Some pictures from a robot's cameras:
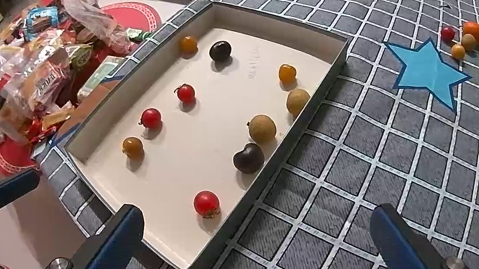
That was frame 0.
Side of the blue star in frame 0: right.
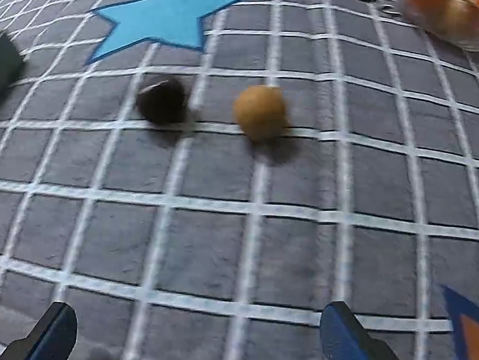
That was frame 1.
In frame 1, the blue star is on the left.
